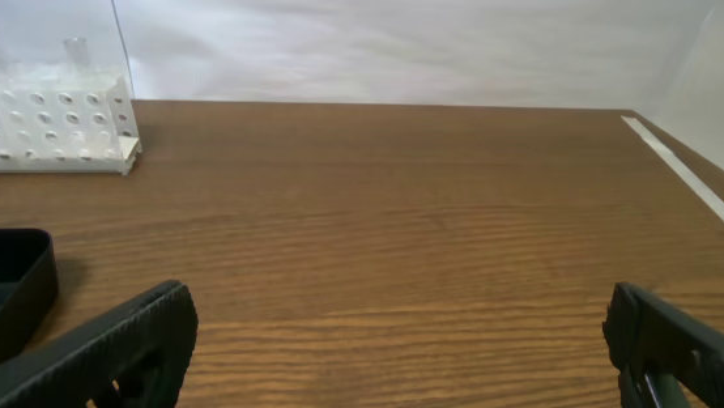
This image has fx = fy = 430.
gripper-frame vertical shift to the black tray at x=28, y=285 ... 10.8 cm down
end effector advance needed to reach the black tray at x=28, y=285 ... 11.9 cm
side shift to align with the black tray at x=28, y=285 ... 22.9 cm left
